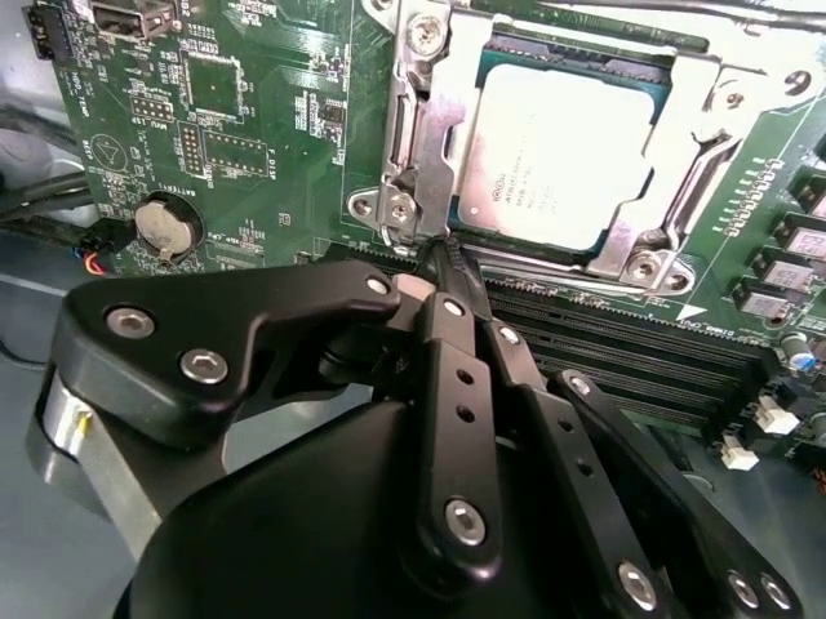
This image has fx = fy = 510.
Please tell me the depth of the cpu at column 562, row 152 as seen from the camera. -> Around 12.5 centimeters.
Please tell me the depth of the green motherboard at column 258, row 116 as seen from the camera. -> Around 14.5 centimeters.
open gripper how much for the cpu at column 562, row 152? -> About 4.4 centimeters across.
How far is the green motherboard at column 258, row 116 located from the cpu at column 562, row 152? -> It's about 8.4 centimeters.
